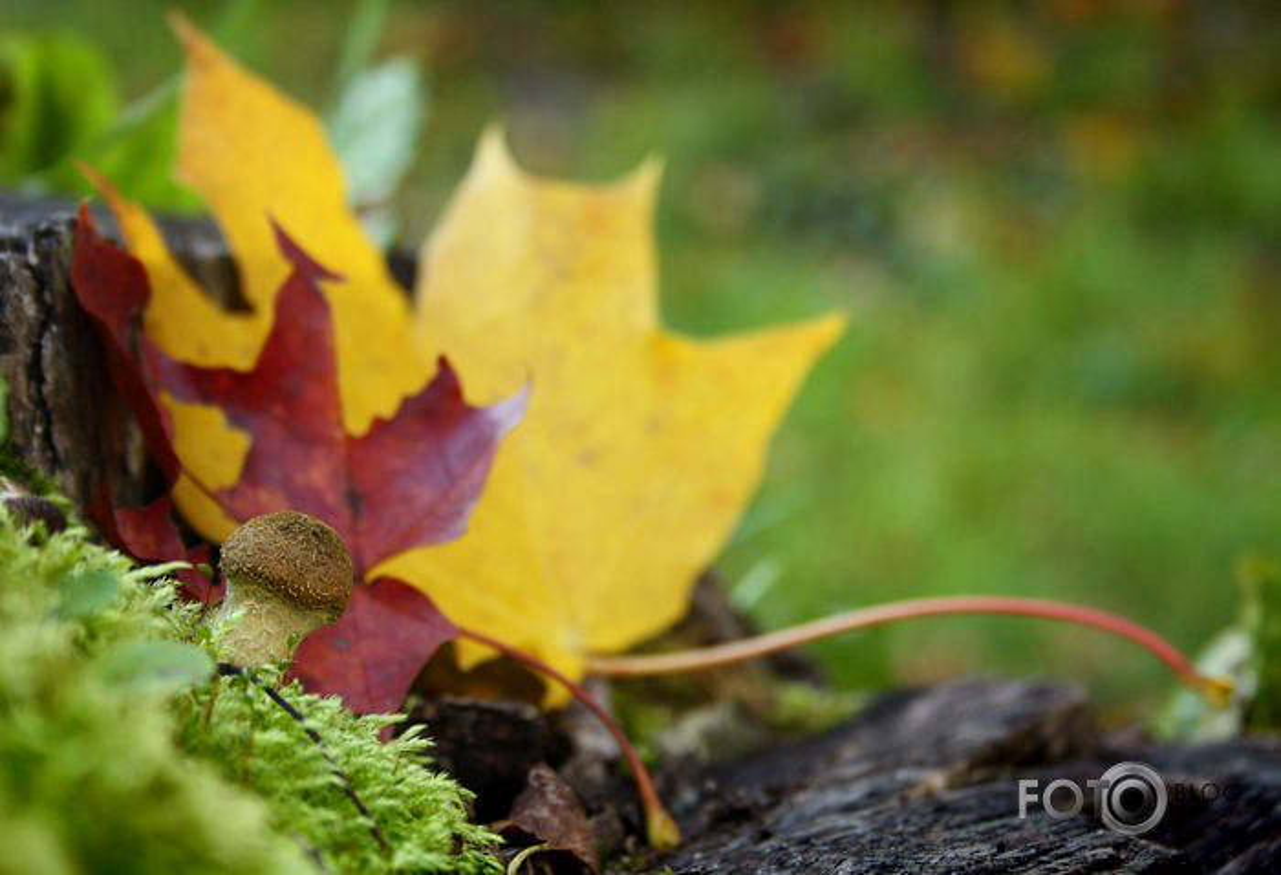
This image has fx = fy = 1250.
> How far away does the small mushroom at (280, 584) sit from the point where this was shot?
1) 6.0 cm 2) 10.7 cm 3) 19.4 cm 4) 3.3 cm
3) 19.4 cm
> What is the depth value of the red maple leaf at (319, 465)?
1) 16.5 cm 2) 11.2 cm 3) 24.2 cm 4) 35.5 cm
3) 24.2 cm
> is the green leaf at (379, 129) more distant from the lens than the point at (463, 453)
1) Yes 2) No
1) Yes
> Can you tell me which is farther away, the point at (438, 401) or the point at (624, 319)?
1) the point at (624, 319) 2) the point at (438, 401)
1) the point at (624, 319)
